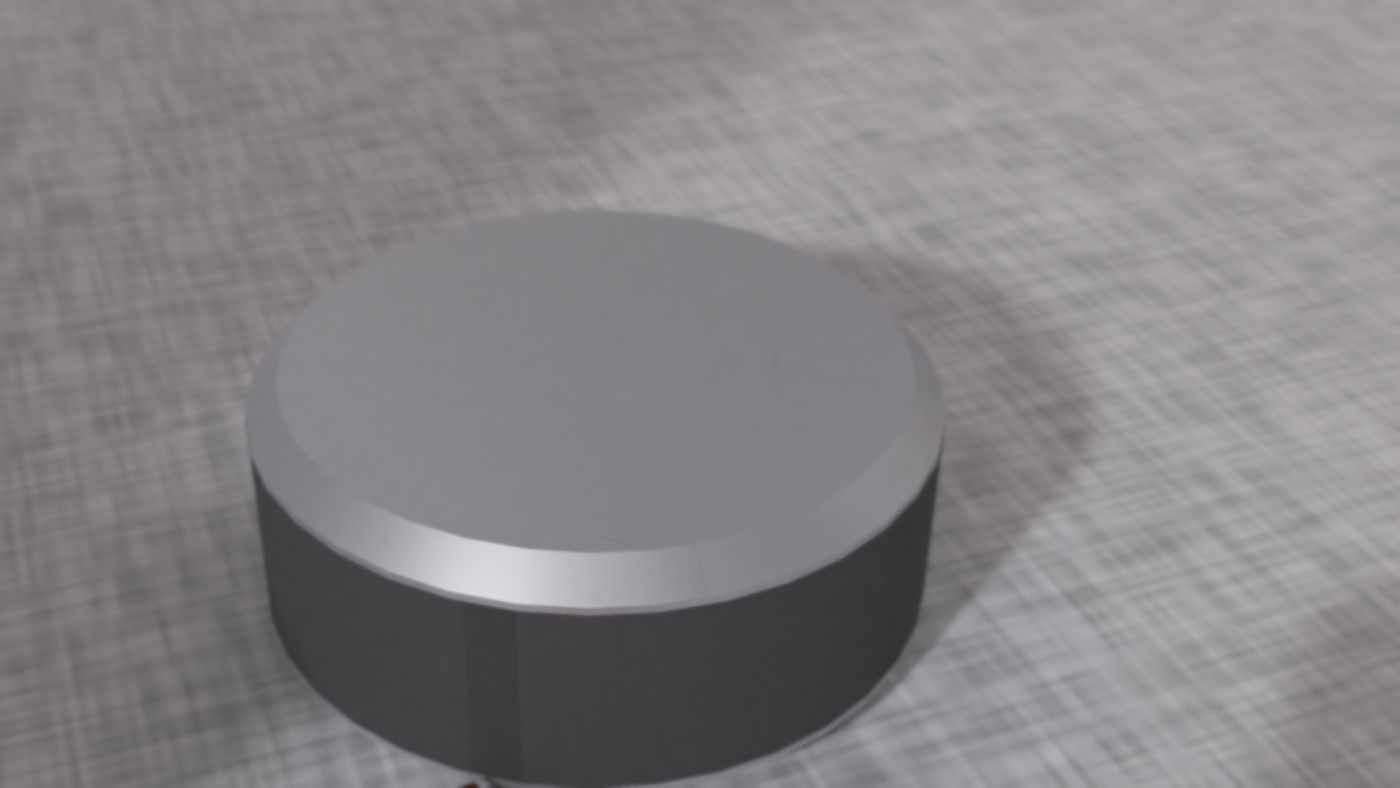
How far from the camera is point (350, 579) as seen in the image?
0.193 metres

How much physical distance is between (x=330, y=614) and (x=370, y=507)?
1.6cm

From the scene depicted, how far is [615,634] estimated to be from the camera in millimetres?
186

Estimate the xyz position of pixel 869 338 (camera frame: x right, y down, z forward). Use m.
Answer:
(0.021, -0.007, 0.223)

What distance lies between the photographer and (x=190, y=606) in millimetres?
230

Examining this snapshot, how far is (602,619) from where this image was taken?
18.5 centimetres

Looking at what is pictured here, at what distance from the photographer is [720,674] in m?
0.193

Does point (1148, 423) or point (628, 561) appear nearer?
point (628, 561)

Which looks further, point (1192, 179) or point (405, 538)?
point (1192, 179)

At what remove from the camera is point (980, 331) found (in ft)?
0.961

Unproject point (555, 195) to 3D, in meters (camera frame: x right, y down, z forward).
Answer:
(-0.027, -0.037, 0.329)

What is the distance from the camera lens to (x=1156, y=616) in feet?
0.767

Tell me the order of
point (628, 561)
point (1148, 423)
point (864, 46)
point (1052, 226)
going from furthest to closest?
point (864, 46) > point (1052, 226) > point (1148, 423) > point (628, 561)

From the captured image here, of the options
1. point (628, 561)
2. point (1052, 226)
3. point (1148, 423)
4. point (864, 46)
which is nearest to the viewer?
point (628, 561)

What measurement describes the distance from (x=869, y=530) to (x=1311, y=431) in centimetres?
10.6

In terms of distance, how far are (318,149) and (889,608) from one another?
0.180 m

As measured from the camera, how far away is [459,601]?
18.6cm

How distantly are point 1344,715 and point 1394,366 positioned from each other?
0.088m

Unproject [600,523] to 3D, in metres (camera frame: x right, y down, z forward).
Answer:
(-0.011, 0.014, 0.190)

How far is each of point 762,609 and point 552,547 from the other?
2.4 cm

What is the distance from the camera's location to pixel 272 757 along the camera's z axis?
8.18 inches

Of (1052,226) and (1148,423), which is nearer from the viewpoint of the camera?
(1148,423)

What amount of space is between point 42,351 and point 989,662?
6.11 inches
